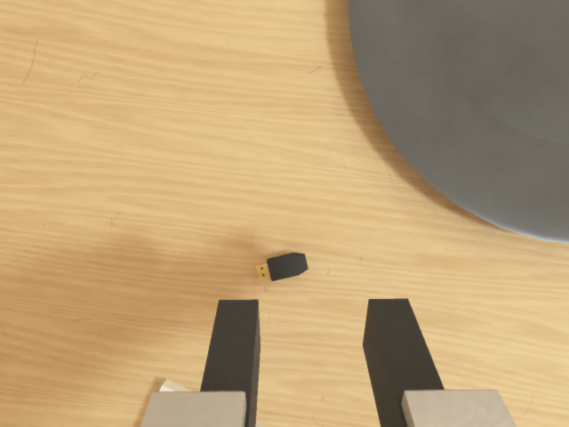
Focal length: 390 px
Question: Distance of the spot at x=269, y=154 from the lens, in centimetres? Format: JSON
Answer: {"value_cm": 22.0}

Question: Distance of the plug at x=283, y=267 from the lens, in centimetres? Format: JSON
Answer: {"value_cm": 21.4}

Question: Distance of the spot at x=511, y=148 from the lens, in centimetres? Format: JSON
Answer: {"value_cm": 20.8}

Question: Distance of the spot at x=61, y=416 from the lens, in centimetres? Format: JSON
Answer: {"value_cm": 22.9}

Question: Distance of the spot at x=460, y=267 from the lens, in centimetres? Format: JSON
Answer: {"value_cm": 21.8}

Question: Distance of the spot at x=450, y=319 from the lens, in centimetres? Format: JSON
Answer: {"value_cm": 21.9}

